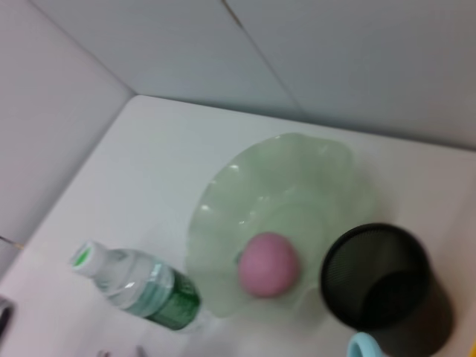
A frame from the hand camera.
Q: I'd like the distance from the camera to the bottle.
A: Somewhere near 44.1 cm.
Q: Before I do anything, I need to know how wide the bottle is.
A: It measures about 6.0 cm.
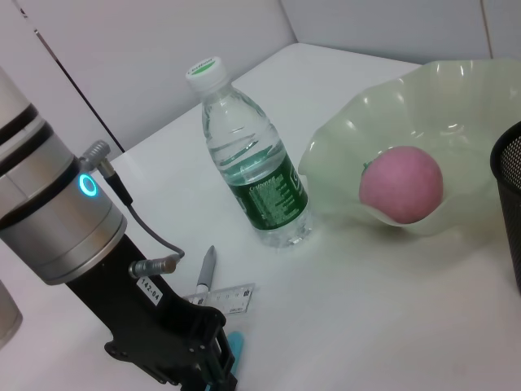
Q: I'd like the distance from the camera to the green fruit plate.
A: Somewhere near 46.5 cm.
